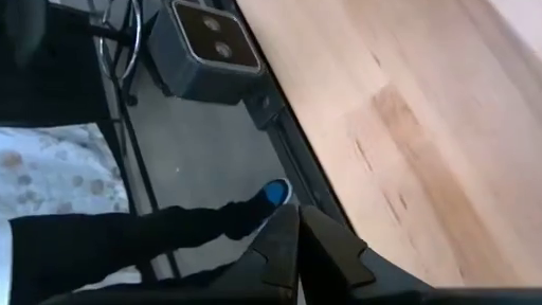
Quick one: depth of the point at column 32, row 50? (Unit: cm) Close to 134.8 centimeters.
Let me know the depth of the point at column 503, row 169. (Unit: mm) Roughly 125 millimeters.
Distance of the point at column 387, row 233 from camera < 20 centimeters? yes
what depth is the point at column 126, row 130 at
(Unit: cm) 199.7 centimeters, roughly.
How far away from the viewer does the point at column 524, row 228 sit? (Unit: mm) Its depth is about 120 millimeters.
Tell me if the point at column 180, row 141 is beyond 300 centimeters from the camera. no
